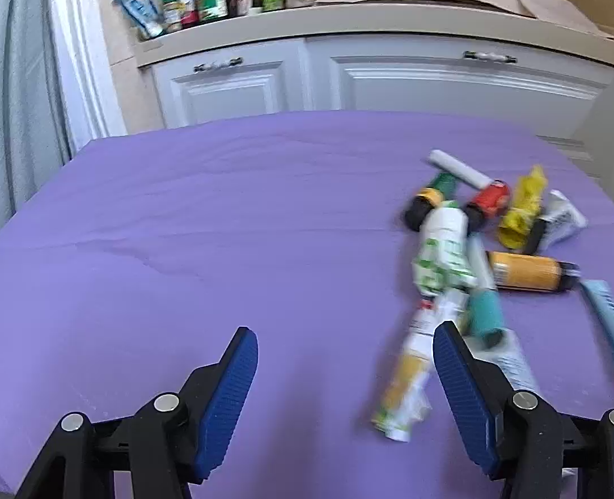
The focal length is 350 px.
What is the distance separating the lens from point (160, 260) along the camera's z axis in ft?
0.879

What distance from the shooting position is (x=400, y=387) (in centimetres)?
14.8

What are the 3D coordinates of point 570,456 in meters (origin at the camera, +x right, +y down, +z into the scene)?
(0.060, 0.050, 0.054)

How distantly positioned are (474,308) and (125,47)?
2.841 ft

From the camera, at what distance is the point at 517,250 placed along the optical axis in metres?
0.221

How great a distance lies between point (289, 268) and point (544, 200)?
0.245 metres

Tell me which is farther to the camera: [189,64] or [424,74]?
[189,64]

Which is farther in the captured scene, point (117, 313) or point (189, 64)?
point (189, 64)

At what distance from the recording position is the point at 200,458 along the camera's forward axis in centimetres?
6.5

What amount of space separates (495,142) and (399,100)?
0.361 meters

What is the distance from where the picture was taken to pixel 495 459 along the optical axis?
57mm

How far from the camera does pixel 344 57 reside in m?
0.645

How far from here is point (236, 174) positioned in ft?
1.216

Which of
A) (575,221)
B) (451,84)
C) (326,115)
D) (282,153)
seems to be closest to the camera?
(575,221)

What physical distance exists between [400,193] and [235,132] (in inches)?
10.69

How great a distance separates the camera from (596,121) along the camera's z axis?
0.578 m

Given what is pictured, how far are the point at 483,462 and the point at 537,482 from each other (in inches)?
0.73

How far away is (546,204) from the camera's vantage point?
266mm

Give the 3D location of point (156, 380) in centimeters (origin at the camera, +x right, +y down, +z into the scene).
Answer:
(-9.0, 7.6, 18.1)

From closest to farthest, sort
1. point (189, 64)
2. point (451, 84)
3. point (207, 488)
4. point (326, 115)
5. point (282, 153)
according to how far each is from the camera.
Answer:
point (207, 488)
point (282, 153)
point (326, 115)
point (451, 84)
point (189, 64)

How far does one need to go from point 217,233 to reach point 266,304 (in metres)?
0.096

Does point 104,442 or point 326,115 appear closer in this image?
point 104,442

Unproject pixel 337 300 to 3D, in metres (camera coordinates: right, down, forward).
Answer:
(0.019, 0.032, 0.216)
